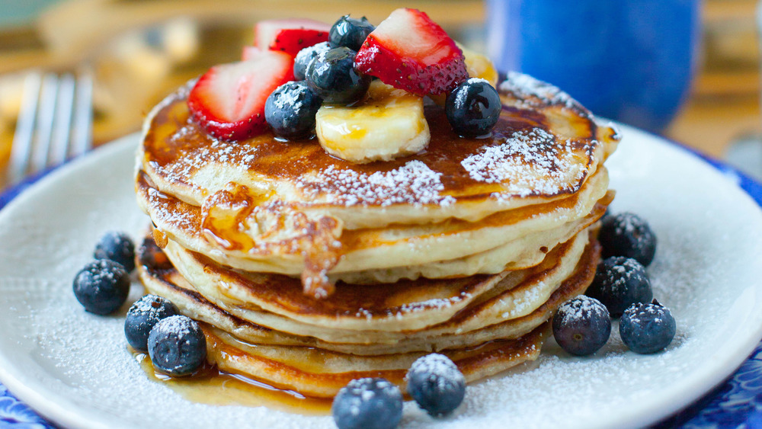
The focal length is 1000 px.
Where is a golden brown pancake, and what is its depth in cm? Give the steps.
Location: (381, 196)
Opposite edges: (141, 203), (606, 184)
Span in the image = √((606 - 141)² + (203 - 184)²) = 465 px
Real span ≈ 11.3 cm
Distance from the camera = focal length × real span / span in the image = 1000 × 11.3 / 465 = 24.3 cm
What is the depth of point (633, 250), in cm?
28.7
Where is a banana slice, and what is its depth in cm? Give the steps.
Location: (374, 126)
Opposite edges: (316, 133), (424, 118)
Span in the image = √((424 - 316)² + (133 - 118)²) = 109 px
Real span ≈ 2.7 cm
Distance from the camera = focal length × real span / span in the image = 1000 × 2.7 / 109 = 24.8 cm
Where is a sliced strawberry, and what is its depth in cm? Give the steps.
Location: (412, 54)
Opposite edges: (365, 40), (467, 72)
Span in the image = √((467 - 365)² + (72 - 40)²) = 107 px
Real span ≈ 2.7 cm
Distance from the camera = focal length × real span / span in the image = 1000 × 2.7 / 107 = 25.2 cm
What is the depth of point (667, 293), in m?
0.275
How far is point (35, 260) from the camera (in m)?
0.300
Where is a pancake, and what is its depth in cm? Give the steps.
Location: (389, 187)
Opposite edges: (142, 168), (614, 145)
Span in the image = √((614 - 142)² + (168 - 145)²) = 473 px
Real span ≈ 11.9 cm
Distance from the camera = focal length × real span / span in the image = 1000 × 11.9 / 473 = 25.2 cm
